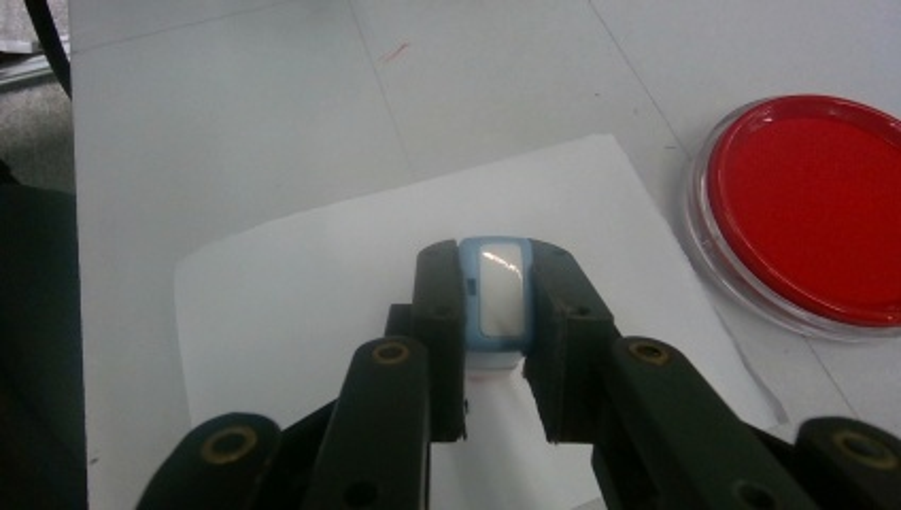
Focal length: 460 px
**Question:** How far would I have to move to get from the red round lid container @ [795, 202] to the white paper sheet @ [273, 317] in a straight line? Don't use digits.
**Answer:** One hundred fifty-nine millimetres.

